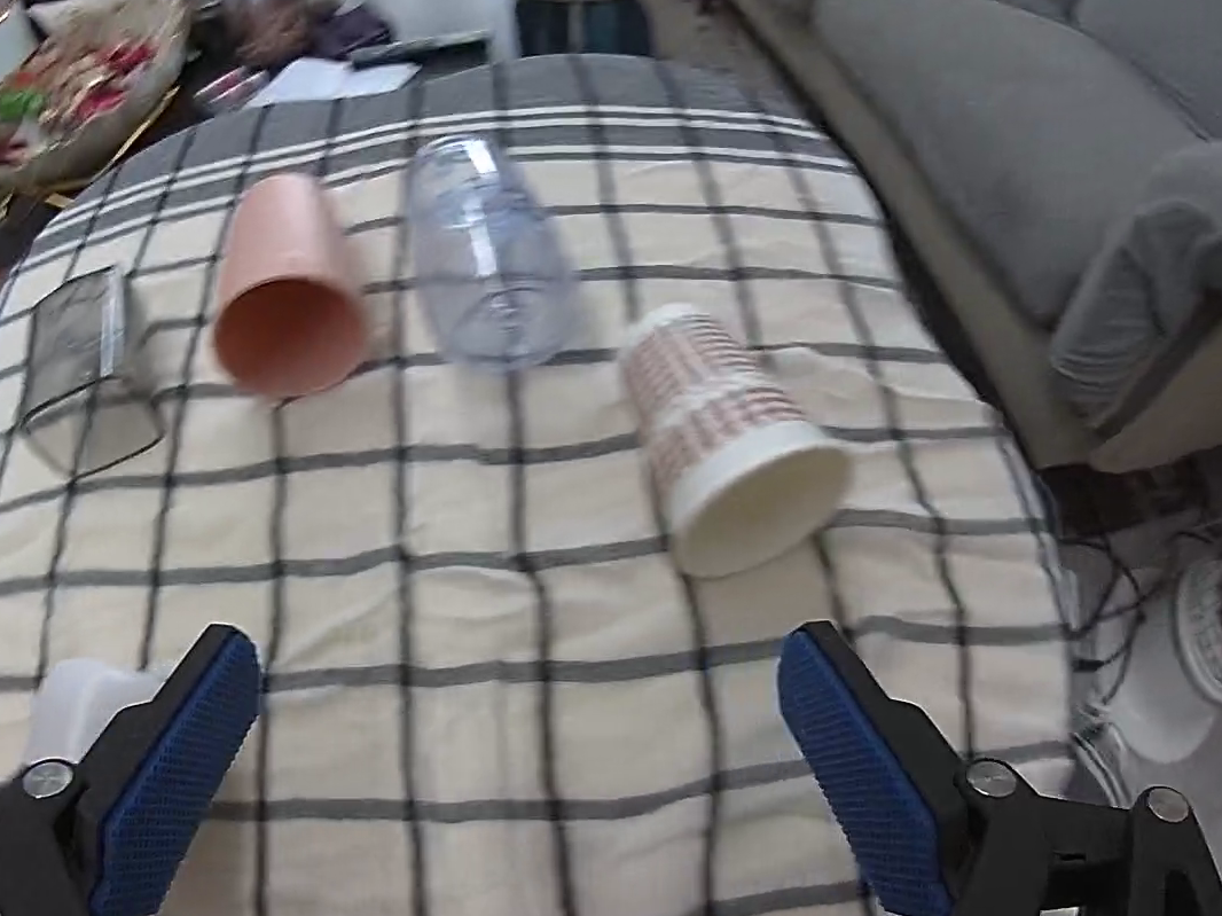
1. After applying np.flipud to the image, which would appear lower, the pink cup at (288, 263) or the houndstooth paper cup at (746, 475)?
The pink cup
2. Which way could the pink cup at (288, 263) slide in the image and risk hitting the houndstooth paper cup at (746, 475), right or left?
Right
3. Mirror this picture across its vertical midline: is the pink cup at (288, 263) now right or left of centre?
Right
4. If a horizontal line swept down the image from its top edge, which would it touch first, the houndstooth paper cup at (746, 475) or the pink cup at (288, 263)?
The pink cup
